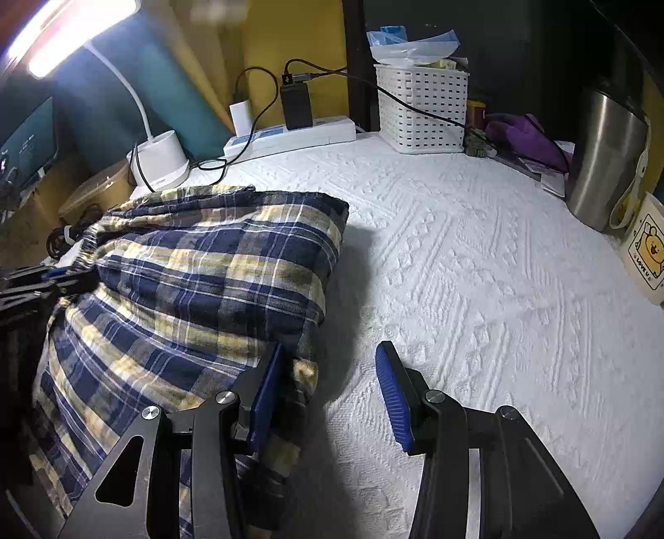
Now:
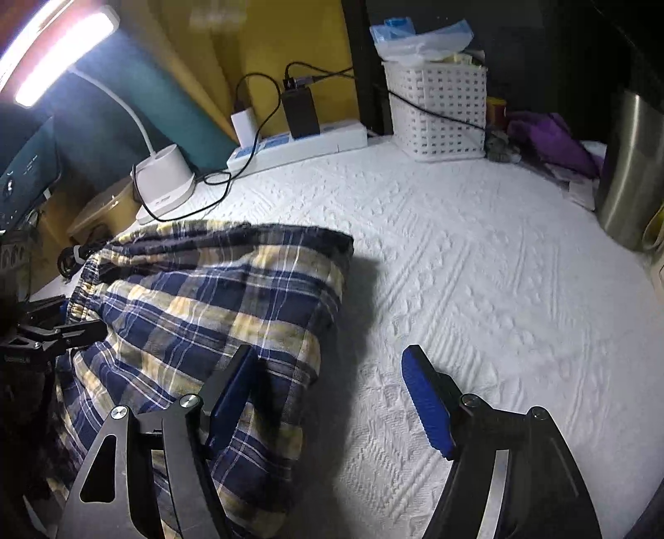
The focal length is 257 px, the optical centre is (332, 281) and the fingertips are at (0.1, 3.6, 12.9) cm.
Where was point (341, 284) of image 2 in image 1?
[338, 240]
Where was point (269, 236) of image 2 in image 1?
[273, 198]
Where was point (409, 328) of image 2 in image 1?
[402, 279]
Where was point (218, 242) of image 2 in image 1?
[223, 203]
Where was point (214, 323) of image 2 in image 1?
[212, 268]
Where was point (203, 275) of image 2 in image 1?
[204, 231]
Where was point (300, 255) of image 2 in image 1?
[303, 210]
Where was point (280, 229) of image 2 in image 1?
[283, 193]
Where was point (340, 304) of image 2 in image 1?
[338, 258]
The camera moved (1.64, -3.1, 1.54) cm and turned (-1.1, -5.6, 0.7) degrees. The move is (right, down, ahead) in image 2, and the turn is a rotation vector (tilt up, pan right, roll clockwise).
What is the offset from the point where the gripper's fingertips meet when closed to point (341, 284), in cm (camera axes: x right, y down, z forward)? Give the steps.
Same point in image 1: (338, 240)
Lens distortion: small
With the camera's turn undone = (338, 240) rotated by (1.1, 5.6, -0.7) degrees = (363, 234)
Shift in y = 234 - 284 = -50 px
Pixels from centre = 234 - 281 = -47 px
Depth = (focal length * move down - pixels from centre * move ahead) / shift = (257 * (-3.1) - (-47) * 1.54) / (-50) = (-796.7 - (-72.38)) / (-50) = -724.32 / (-50) = 14.5 cm
Right of the camera = (x - centre x) * depth / focal length = (341 - 332) * 14.5 / 257 = 0.5 cm
Down from the camera = (y - centre y) * depth / focal length = (284 - 281) * 14.5 / 257 = 0.2 cm
Offset = (right, down, depth) - fingertips = (0.5, 0.2, 14.5) - (0.1, 3.6, 12.9) = (0.4, -3.4, 1.6) cm
Between the fingers? no
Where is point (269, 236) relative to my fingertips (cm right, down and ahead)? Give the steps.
Same point in image 1: (273, 198)
Lens distortion: too large to triangulate
Estimated depth ≈ 14.6 cm
Right of the camera = (x - centre x) * depth / focal length = (269 - 332) * 14.6 / 257 = -3.6 cm
Down from the camera = (y - centre y) * depth / focal length = (236 - 281) * 14.6 / 257 = -2.6 cm
Offset = (right, down, depth) - fingertips = (-3.6, -2.6, 14.6) - (0.1, 3.6, 12.9) = (-3.7, -6.2, 1.7) cm
Between the fingers? no
